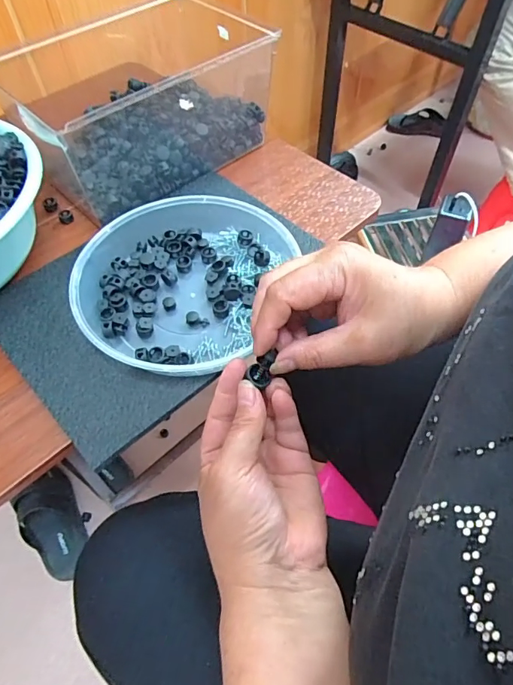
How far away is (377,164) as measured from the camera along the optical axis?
163.5 centimetres

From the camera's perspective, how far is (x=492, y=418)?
0.505 ft

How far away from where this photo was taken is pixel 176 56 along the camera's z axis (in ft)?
3.346

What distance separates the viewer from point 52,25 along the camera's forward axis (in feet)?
2.841

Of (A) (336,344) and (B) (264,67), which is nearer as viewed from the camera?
(A) (336,344)

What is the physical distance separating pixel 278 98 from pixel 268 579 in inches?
54.71

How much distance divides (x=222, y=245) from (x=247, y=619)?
0.410 m

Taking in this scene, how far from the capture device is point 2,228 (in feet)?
1.590

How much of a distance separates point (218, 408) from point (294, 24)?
1357mm

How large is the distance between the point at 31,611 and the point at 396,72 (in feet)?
7.650

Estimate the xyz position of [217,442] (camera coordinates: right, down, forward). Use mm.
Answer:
(-26, 66, 300)

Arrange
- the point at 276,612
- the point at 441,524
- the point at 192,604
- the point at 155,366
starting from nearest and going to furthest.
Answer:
1. the point at 441,524
2. the point at 276,612
3. the point at 192,604
4. the point at 155,366

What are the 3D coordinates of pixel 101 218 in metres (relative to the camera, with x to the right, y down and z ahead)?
(-0.197, -0.158, 0.582)

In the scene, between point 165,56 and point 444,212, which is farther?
point 165,56

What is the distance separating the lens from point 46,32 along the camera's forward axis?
0.869m

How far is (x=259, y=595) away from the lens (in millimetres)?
233

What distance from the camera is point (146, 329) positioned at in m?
0.468

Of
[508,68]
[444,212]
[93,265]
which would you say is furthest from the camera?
[508,68]

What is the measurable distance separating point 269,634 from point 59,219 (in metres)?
0.571

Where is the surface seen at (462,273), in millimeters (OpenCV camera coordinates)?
(129, -43, 285)

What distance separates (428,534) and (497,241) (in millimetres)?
221

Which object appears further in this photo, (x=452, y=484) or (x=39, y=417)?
(x=39, y=417)

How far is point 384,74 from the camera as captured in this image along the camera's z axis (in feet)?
6.704
